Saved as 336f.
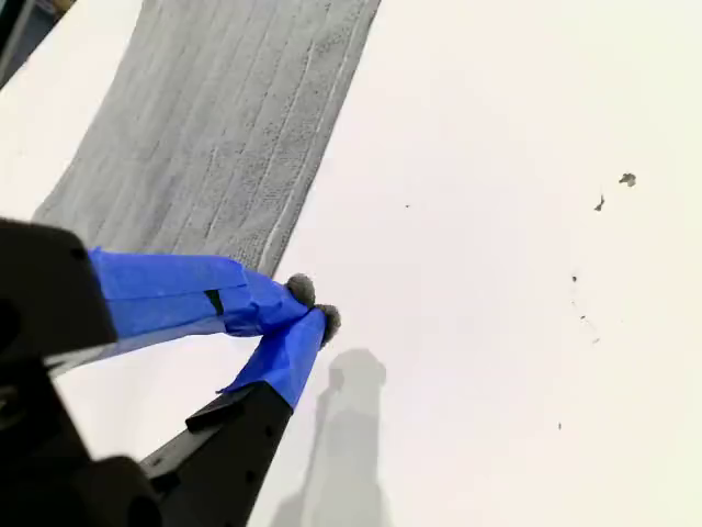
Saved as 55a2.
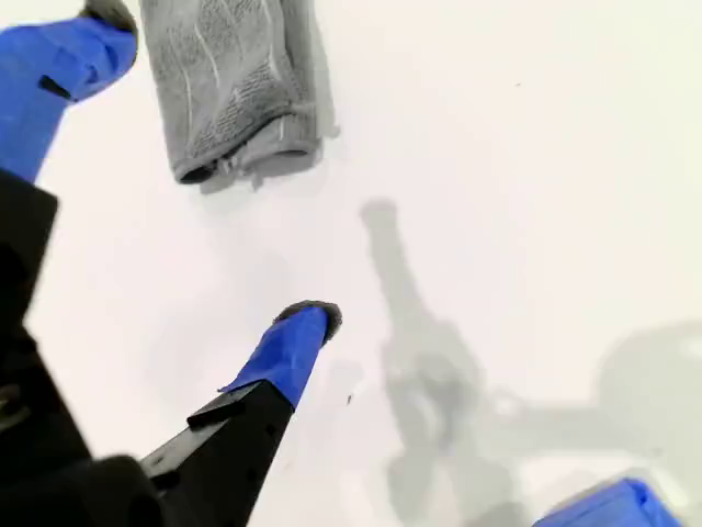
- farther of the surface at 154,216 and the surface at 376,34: The surface at 154,216.
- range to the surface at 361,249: 229mm.
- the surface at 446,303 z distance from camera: 212mm.
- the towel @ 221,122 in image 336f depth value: 275mm.
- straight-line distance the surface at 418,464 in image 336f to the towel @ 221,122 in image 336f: 210mm.
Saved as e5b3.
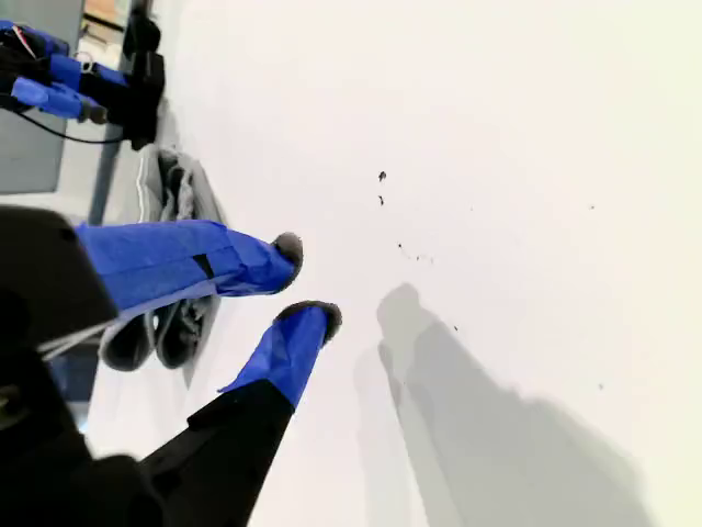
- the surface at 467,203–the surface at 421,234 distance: 19mm.
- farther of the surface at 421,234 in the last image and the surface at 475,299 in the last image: The surface at 421,234 in the last image.
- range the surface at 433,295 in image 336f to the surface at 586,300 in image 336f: 46mm.
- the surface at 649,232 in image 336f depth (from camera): 131mm.
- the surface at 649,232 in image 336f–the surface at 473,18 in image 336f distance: 113mm.
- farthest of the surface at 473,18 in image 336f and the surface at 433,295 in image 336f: The surface at 473,18 in image 336f.
